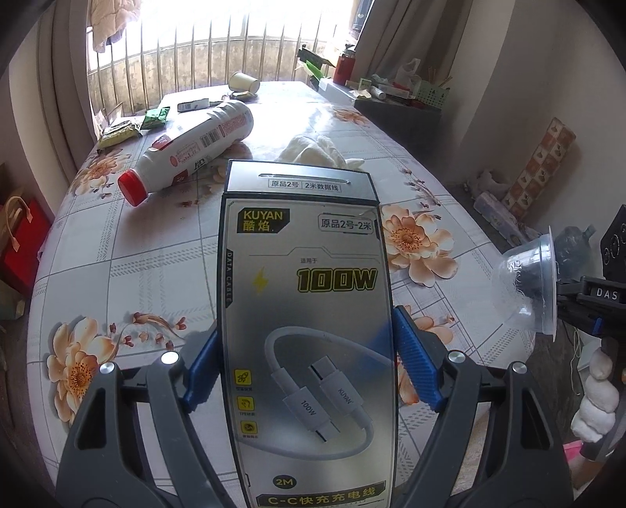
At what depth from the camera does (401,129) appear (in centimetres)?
99.3

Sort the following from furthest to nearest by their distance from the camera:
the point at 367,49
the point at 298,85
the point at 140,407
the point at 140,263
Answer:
the point at 367,49, the point at 298,85, the point at 140,263, the point at 140,407

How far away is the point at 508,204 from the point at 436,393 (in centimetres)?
162.4

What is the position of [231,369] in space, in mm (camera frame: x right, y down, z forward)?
(-33, 48, 83)

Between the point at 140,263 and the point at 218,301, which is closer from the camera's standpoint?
the point at 218,301

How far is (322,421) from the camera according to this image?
0.080m

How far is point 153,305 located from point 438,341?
0.638 ft

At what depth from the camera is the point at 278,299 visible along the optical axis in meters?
0.096

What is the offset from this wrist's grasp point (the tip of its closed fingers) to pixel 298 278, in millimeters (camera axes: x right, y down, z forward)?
(-7, -22, -30)

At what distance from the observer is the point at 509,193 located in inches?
44.14

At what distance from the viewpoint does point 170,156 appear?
211 mm

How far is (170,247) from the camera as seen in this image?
19.4 cm

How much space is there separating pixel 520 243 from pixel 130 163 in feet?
5.396

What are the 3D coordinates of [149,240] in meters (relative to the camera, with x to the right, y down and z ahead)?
(-0.160, -0.008, 0.194)

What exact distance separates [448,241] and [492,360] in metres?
0.148

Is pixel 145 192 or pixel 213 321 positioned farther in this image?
pixel 145 192

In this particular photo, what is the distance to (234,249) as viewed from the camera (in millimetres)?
100

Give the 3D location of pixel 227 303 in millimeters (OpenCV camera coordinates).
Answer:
(-36, 23, 93)

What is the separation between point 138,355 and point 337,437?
150 mm

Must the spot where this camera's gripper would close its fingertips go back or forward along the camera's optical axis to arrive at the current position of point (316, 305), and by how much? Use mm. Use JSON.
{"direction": "back", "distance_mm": 32}

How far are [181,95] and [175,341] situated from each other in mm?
799

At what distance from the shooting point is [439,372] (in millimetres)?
68

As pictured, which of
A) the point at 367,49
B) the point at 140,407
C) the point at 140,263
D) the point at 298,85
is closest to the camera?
the point at 140,407

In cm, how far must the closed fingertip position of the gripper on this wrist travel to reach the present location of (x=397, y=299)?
10.1

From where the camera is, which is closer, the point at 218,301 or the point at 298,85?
the point at 218,301

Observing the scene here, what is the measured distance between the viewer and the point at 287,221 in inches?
4.12

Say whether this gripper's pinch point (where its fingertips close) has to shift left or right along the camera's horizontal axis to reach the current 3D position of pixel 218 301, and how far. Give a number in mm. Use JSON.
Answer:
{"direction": "left", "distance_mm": 40}
